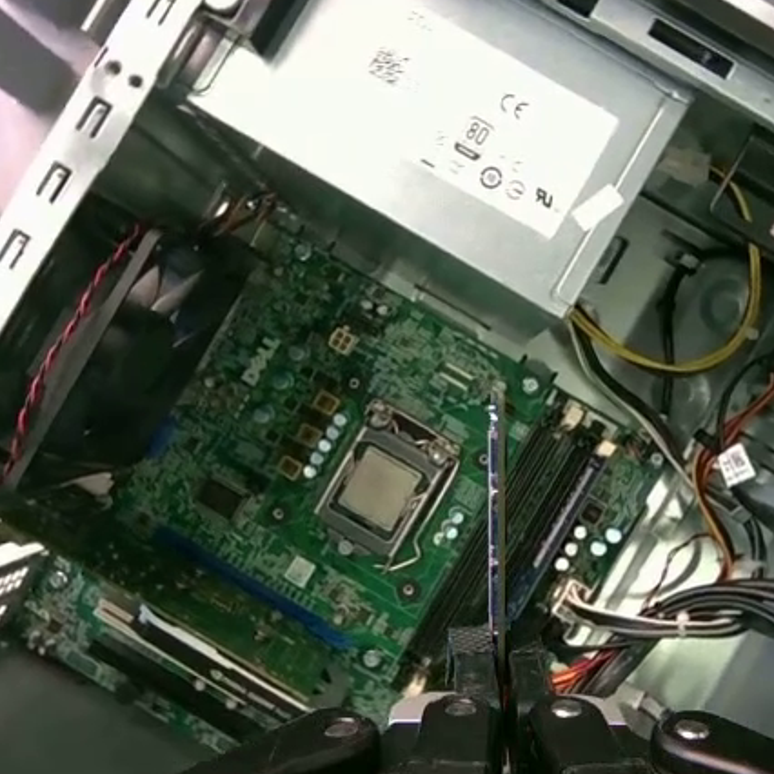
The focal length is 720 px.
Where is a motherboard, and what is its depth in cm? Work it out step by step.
Pixel: (282, 567)
Edges: (142, 706), (494, 351)
Size in the image = sqrt((494 - 142)^2 + (706 - 351)^2) = 500 px
True size ≈ 24.8 cm
Depth = focal length * true size / size in the image = 720 * 24.8 / 500 = 35.7 cm
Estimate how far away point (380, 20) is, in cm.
21.9
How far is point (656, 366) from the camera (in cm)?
33.2
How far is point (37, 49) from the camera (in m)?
0.351
